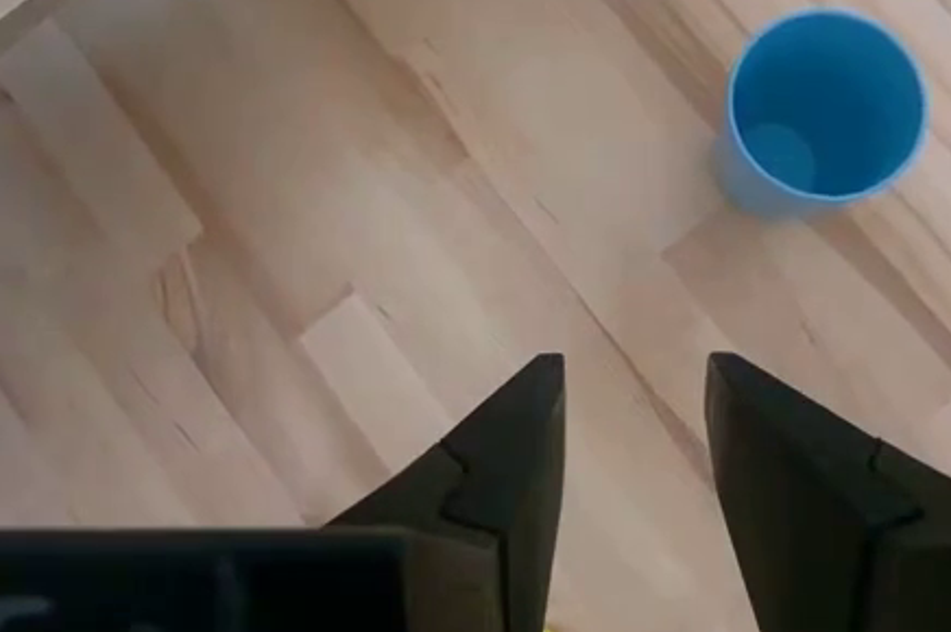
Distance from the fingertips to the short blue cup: 29.6 centimeters.
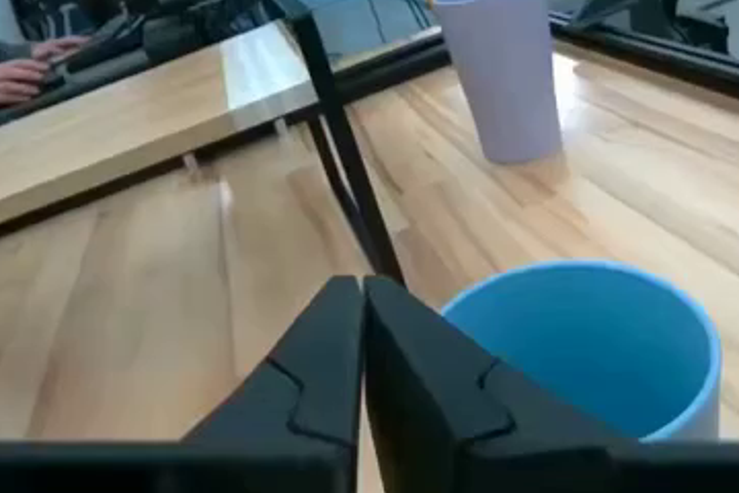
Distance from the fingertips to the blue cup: 13.6 centimeters.
